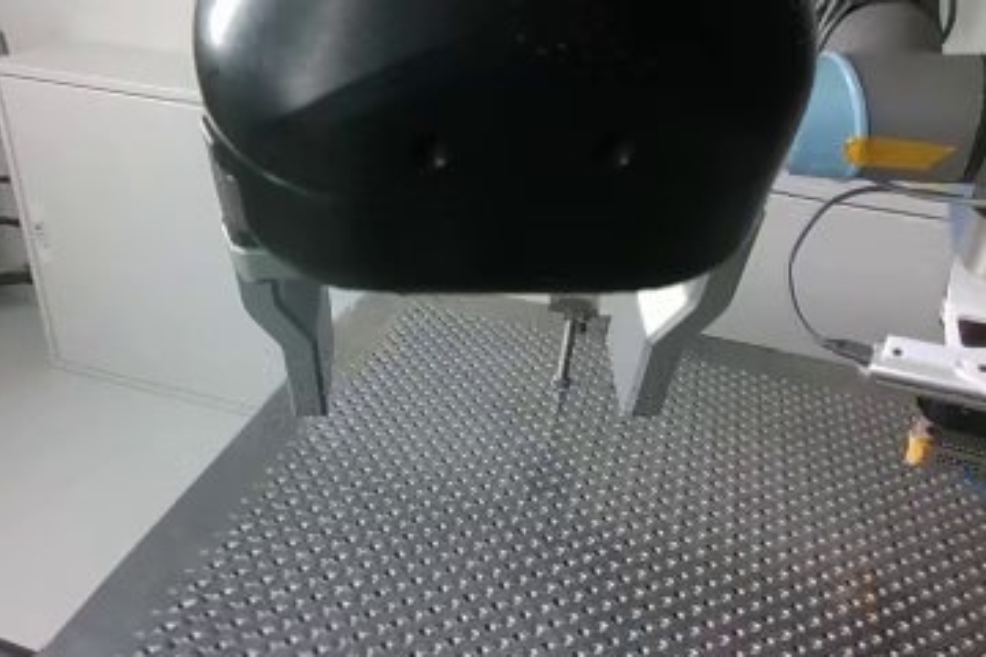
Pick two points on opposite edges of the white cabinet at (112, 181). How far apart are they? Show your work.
Real span: about 75.8 cm
Opposite edges: (72, 48), (177, 393)
Span in the image = sqrt((177 - 72)^2 + (393 - 48)^2) = 361 px
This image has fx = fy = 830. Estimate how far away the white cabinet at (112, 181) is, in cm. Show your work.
Distance = focal length * real span / span in the image = 830 * 75.8 / 361 = 174.3 cm
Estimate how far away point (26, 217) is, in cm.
178.5
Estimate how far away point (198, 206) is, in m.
1.63
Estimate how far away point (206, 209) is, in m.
1.63
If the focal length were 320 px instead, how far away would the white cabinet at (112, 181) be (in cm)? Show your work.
Distance = focal length * real span / span in the image = 320 * 75.8 / 361 = 67.2 cm
